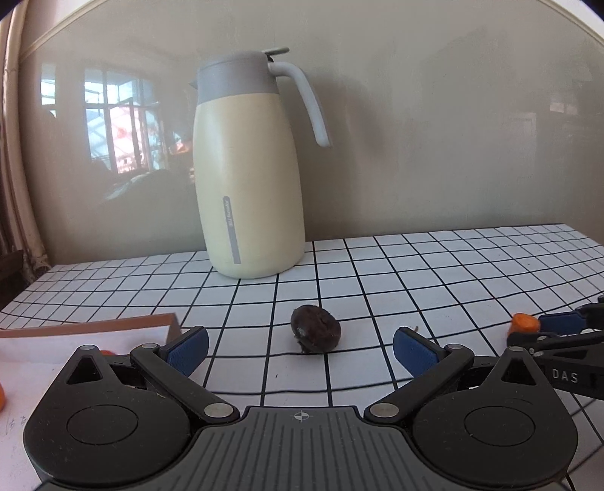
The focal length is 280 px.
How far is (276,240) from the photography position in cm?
32.9

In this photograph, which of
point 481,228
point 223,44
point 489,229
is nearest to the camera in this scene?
point 223,44

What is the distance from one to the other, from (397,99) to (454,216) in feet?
0.748

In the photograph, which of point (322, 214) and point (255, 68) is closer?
point (255, 68)

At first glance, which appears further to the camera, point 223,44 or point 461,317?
point 223,44

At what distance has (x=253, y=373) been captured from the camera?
206 millimetres

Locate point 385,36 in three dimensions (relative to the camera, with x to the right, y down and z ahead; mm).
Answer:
(133, -360, 332)

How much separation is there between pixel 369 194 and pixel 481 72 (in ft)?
1.070

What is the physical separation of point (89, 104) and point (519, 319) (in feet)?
2.325

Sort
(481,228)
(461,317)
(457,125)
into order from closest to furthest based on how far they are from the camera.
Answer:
(461,317)
(457,125)
(481,228)

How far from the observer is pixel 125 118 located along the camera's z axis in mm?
382

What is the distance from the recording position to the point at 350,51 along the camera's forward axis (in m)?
0.347

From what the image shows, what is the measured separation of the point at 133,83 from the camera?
356mm

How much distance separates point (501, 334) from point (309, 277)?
22.2cm

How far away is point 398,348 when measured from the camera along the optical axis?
130 mm

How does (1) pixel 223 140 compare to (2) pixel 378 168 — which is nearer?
(1) pixel 223 140

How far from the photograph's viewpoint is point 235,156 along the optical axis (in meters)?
0.284

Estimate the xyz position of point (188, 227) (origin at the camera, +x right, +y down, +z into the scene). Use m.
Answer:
(-0.199, -0.059, 0.465)

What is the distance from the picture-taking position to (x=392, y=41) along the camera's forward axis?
335 millimetres

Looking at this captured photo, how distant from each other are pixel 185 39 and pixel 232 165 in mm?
293

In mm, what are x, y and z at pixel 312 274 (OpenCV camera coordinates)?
(13, 16, 341)

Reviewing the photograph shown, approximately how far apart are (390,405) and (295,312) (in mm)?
160

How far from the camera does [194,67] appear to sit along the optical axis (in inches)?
13.97
